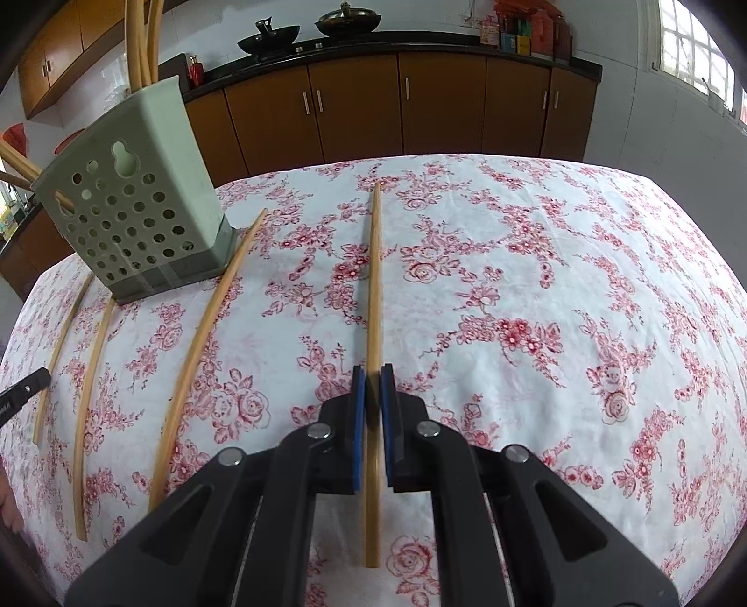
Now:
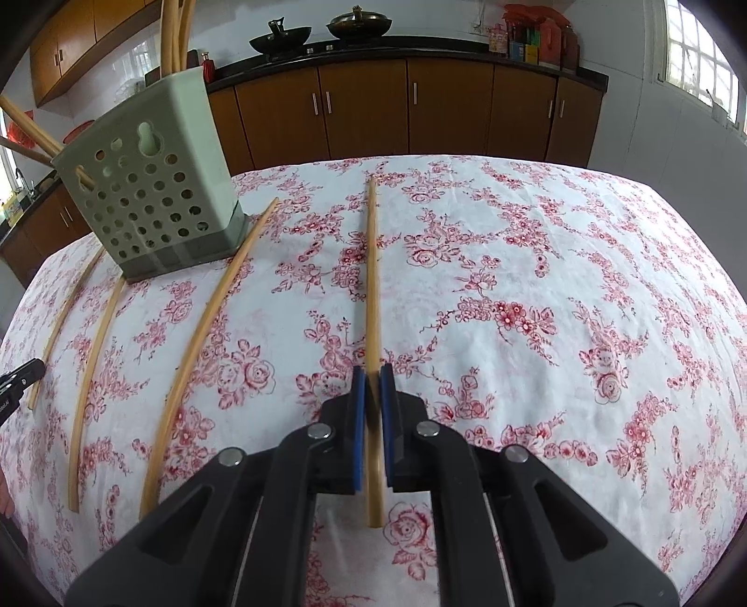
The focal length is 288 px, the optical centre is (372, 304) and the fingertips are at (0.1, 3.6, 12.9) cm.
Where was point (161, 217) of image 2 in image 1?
[144, 239]
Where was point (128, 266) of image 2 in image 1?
[116, 288]
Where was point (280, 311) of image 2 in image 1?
[272, 337]
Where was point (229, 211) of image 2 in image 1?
[215, 227]
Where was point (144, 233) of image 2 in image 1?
[129, 255]
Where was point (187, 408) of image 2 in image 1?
[183, 441]
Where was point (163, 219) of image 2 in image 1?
[147, 240]
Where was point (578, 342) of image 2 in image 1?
[585, 358]
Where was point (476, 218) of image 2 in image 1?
[476, 224]
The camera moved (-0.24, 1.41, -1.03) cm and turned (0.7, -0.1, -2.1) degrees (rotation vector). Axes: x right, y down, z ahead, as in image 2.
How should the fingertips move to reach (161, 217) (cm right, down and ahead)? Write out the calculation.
Match in image 1: (144, 239)
Lens distortion: too large to triangulate
Estimated depth: about 16.1 cm
Right of the camera: about -15.4 cm
Down from the camera: about -6.3 cm
Offset = (right, down, depth) - fingertips = (-15.4, -6.3, 16.1) - (0.1, 3.6, 12.9) = (-15.5, -9.9, 3.2) cm
Is that point where the fingertips would close? no
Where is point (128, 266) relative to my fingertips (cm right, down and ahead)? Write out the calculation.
Match in image 1: (116, 288)
Lens distortion: too large to triangulate
Estimated depth: about 18.4 cm
Right of the camera: about -21.5 cm
Down from the camera: about -3.3 cm
Offset = (right, down, depth) - fingertips = (-21.5, -3.3, 18.4) - (0.1, 3.6, 12.9) = (-21.6, -6.9, 5.5) cm
Is that point where the fingertips would close? no
